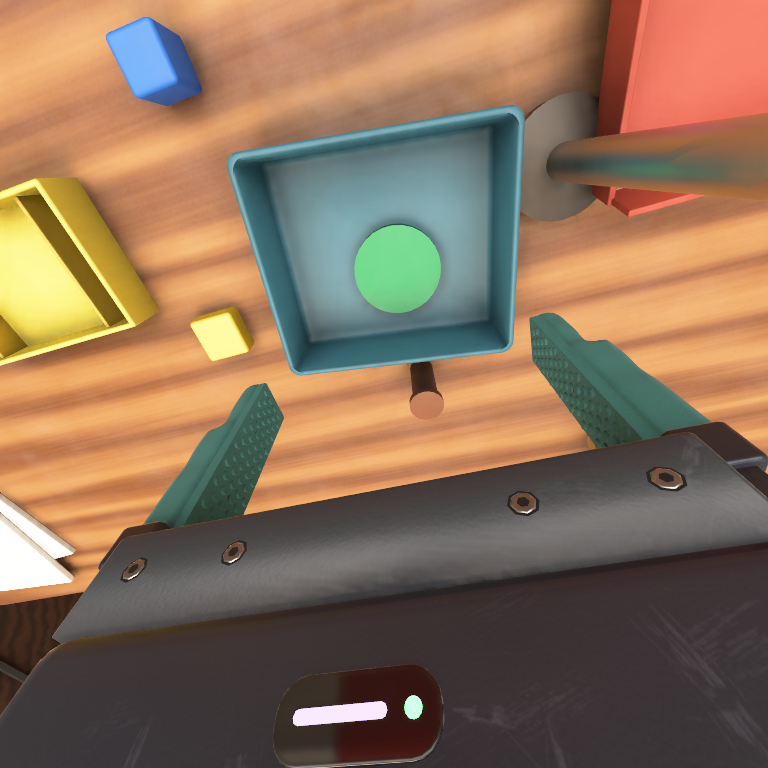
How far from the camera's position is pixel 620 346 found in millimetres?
308

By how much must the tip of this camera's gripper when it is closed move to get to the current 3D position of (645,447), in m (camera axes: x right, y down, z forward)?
(0.038, 0.016, -0.094)

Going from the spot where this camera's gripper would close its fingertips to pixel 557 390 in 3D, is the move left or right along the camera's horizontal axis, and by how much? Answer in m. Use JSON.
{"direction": "right", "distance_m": 0.055}

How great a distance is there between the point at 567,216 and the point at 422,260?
101 mm

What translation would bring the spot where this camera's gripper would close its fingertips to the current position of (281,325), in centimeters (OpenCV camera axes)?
(-7.5, -3.4, 9.2)

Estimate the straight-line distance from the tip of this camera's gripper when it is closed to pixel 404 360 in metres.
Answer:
0.105

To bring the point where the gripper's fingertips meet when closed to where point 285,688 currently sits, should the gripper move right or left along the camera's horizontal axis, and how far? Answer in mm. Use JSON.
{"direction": "left", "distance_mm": 17}

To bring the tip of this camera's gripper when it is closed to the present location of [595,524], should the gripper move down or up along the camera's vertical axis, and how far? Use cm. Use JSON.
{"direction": "down", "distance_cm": 2.5}

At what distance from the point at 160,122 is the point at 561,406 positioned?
0.381 metres

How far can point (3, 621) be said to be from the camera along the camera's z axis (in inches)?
39.18

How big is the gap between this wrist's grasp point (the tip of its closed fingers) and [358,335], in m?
0.154

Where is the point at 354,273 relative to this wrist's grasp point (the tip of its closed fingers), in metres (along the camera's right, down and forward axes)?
(-0.028, -0.079, 0.122)

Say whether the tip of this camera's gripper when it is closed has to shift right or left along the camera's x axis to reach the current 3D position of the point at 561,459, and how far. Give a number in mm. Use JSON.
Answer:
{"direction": "right", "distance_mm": 25}

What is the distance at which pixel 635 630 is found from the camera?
39 millimetres

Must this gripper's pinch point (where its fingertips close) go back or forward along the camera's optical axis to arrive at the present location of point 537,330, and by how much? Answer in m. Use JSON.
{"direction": "back", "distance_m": 0.021}

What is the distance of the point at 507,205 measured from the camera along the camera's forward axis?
21.5 centimetres

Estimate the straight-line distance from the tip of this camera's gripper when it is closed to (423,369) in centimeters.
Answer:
15.1

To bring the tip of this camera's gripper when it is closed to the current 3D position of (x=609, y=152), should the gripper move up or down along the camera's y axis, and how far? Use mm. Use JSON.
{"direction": "up", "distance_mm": 99}

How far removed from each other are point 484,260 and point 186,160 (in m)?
0.218

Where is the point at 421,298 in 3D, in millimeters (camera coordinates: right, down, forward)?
(29, -66, 276)
